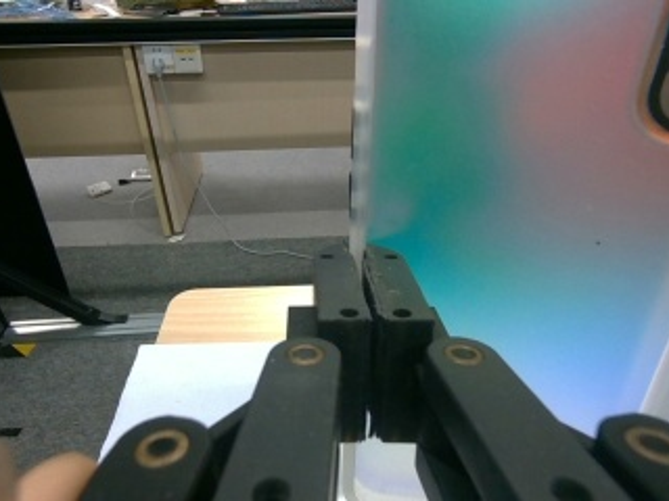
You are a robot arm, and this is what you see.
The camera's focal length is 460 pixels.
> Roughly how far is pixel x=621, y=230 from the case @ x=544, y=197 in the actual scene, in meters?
about 0.027 m
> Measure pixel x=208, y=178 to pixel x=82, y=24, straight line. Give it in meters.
about 1.361 m
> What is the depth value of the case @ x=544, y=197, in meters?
about 0.130 m
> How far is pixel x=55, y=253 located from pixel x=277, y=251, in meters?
about 0.749 m
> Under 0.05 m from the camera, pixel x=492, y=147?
no
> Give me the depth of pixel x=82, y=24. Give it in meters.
about 0.909 m
